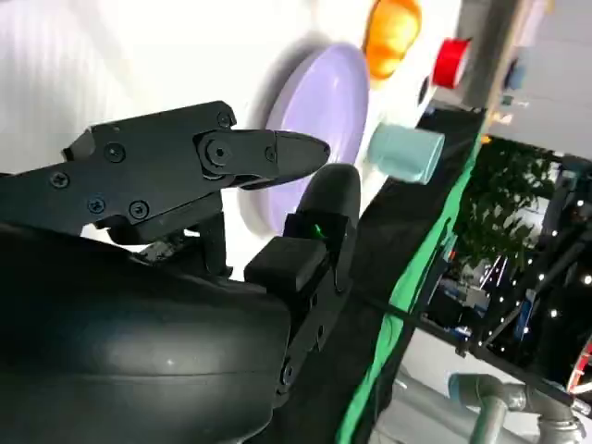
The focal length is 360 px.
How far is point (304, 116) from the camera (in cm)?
33.5
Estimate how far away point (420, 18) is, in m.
0.404
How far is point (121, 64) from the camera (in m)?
0.173
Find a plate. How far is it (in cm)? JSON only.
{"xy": [318, 115], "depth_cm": 36.0}
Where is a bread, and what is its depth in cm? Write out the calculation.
Location: (392, 33)
Opposite edges: (363, 41), (414, 41)
Size in pixels = 414 - 363 = 51 px
True size: about 5.8 cm
Depth = focal length * true size / size in pixels = 360 * 5.8 / 51 = 40.9 cm
